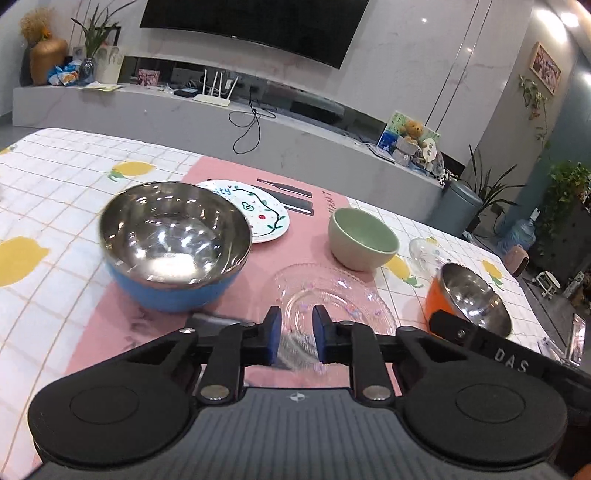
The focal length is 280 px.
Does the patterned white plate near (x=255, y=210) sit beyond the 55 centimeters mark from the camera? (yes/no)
no

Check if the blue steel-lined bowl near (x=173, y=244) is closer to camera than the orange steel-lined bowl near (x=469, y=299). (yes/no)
yes

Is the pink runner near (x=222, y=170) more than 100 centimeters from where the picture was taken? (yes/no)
no

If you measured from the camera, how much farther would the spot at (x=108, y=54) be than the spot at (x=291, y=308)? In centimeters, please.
Approximately 81.1 centimeters.

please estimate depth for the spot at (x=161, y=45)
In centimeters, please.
The spot at (x=161, y=45) sits about 115.7 centimeters away.

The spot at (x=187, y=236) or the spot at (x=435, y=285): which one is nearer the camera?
the spot at (x=187, y=236)

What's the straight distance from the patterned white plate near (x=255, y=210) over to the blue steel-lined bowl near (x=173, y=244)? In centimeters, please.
They're about 16.3 centimeters apart.

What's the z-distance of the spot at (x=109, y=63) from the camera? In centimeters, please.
Looks like 111.1 centimeters.

